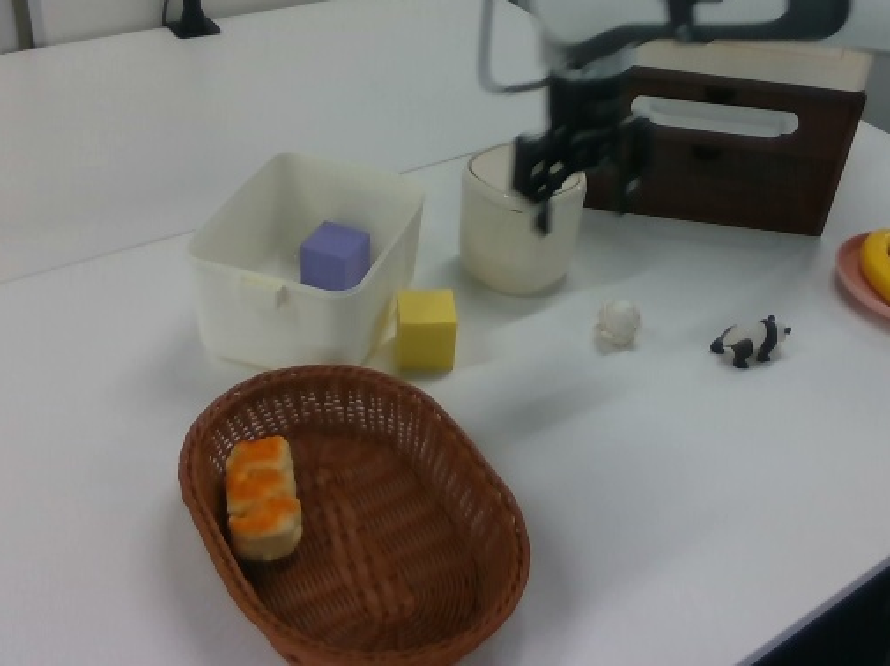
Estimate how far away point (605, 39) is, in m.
0.801
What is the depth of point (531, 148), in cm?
98.7
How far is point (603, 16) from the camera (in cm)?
78.7
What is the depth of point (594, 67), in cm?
94.5
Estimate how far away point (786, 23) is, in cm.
70.2
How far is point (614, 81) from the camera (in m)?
0.969
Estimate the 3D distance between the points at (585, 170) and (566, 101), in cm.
8.3
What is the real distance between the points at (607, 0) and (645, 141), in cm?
28.7
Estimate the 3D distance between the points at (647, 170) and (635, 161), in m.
0.015
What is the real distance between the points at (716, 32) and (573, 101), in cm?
24.8
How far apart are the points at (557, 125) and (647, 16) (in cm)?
23.9
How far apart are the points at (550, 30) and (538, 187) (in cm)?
23.2
